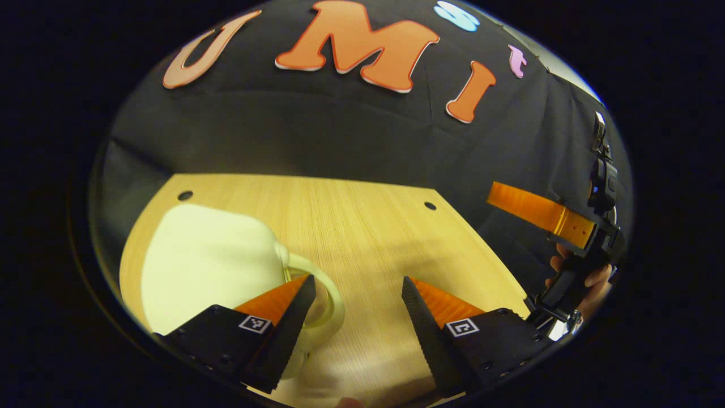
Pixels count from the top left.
Calculate the distance from the spot at pixel (353, 114) to the wooden table located at (362, 221).
A) 553 millimetres
B) 382 millimetres
B
Find the distance between the wooden table located at (362, 221) and the camera.
A) 558 millimetres
B) 2372 millimetres
C) 1464 millimetres
D) 903 millimetres
A
Seen from the camera, which is farther off, the spot at pixel (374, 199) or the spot at pixel (363, 233)?
A) the spot at pixel (363, 233)
B) the spot at pixel (374, 199)
B
